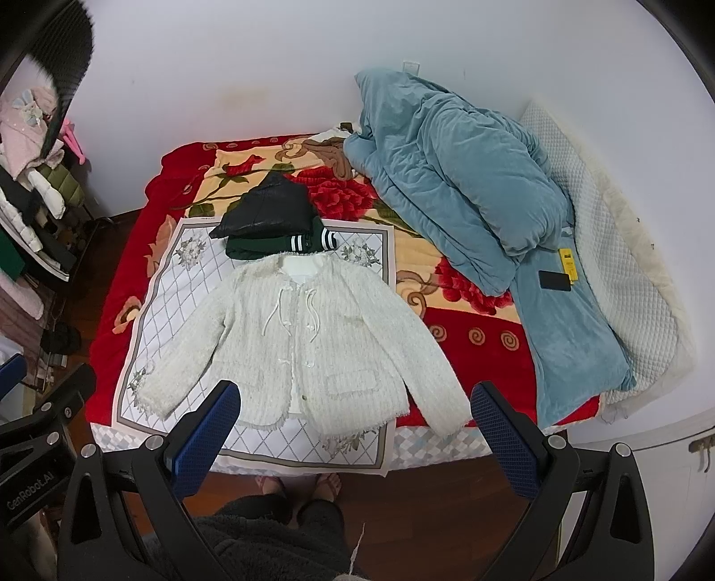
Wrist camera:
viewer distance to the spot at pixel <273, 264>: 833 mm.
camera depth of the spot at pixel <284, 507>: 730 mm.
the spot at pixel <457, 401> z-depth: 674 mm.
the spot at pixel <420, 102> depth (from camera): 854 mm.
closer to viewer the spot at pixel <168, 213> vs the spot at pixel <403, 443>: The spot at pixel <403, 443>.
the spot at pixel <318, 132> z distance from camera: 1251 mm.
